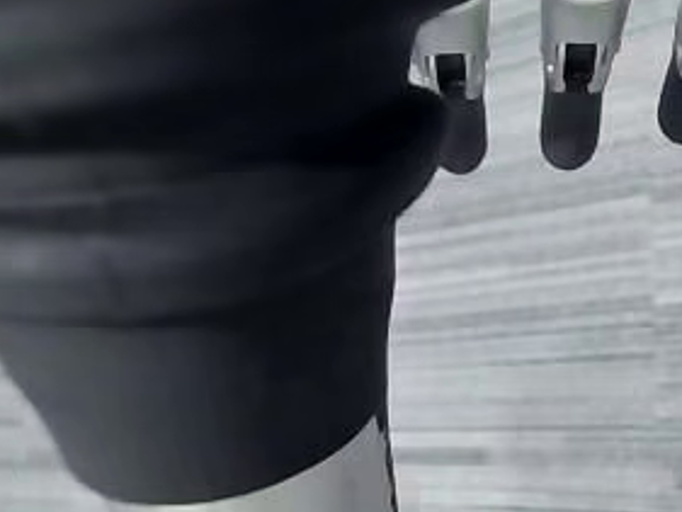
Depth comparison of the point at (576,122) and the point at (149,416): the farther is the point at (576,122).
The point at (559,416) sits 62.1 cm from the camera.
Along the camera's viewing axis, the point at (510,416) is 65.2 cm out.
Given the point at (467,309) and the point at (277,399), the farther one from the lens is the point at (467,309).
The straight-line distance between the point at (559,416) and the point at (576,122) is 49.1 cm.
The distance between the camera and the point at (484,236) comes out to 72.2 cm.
